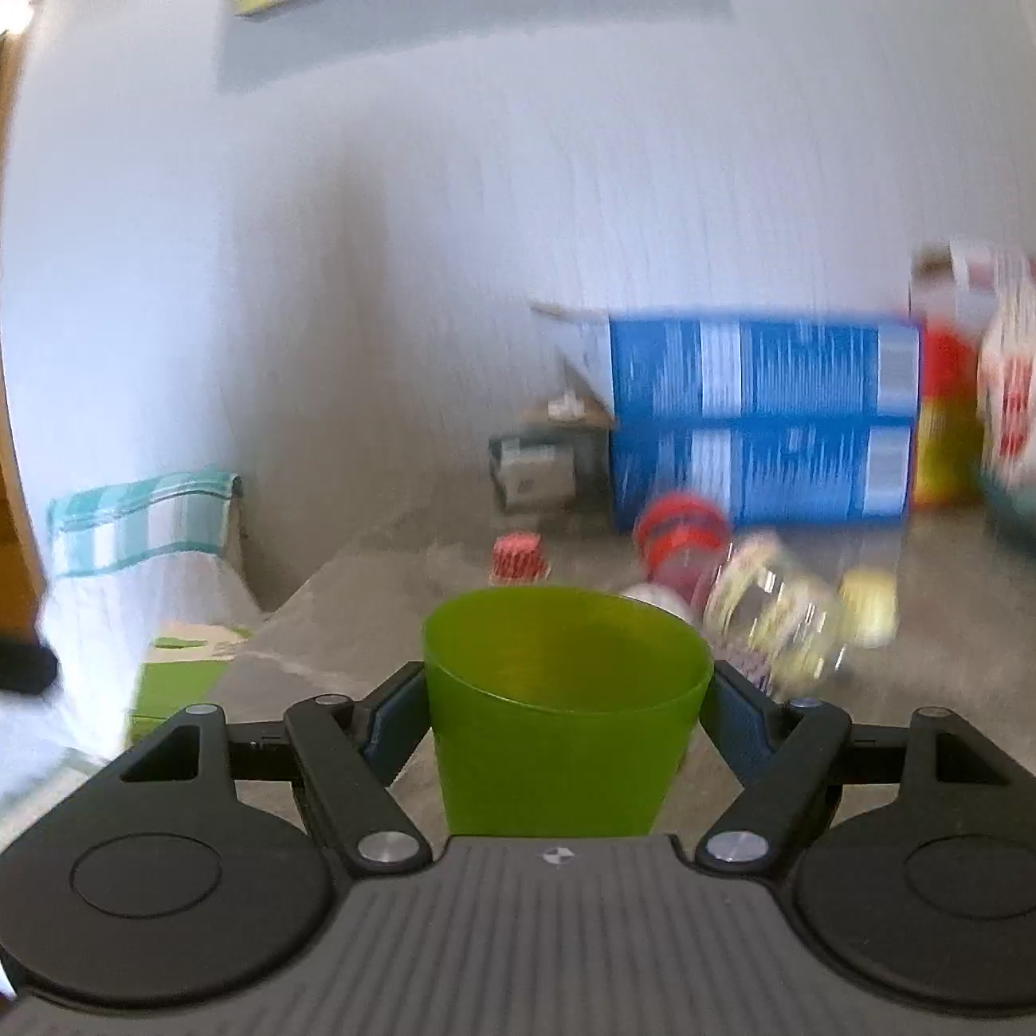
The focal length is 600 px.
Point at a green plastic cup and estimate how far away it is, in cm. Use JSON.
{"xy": [531, 757], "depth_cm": 10.9}
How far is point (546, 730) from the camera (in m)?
0.11
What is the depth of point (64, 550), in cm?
75.9
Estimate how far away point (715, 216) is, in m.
0.70
